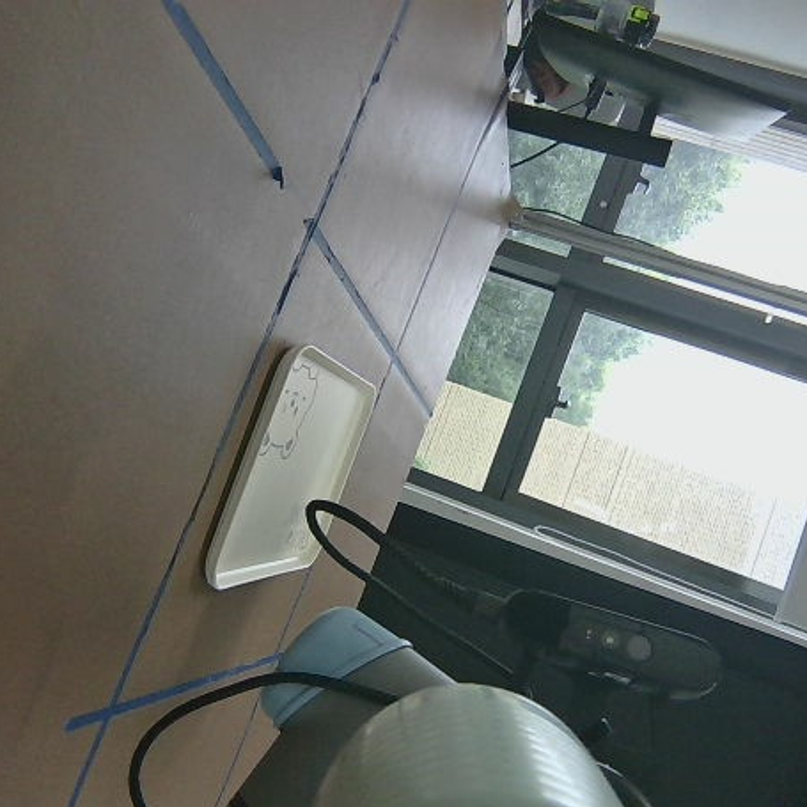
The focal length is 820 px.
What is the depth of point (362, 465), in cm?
107.2
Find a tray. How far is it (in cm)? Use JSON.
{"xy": [314, 415], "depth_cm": 81.2}
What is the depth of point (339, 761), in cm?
22.2
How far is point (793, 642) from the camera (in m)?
2.024
